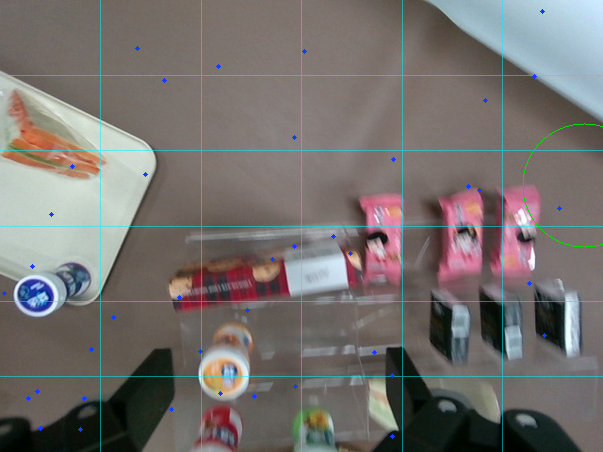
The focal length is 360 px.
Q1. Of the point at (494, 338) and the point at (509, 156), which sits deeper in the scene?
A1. point at (509, 156)

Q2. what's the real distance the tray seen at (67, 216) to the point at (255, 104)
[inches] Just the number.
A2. 12.7

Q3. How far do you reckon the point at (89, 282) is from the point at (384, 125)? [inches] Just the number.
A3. 19.6

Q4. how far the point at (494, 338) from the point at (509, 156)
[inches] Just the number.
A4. 11.0

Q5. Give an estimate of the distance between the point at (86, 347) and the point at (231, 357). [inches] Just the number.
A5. 12.2

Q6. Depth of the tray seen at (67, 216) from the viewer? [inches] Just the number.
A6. 20.9

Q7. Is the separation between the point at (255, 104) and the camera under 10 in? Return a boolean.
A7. False

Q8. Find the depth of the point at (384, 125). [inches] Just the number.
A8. 21.2

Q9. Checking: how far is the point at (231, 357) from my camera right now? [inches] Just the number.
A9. 15.5

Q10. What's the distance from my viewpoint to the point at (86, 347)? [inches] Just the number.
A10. 21.9

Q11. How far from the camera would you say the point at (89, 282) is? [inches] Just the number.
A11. 21.2

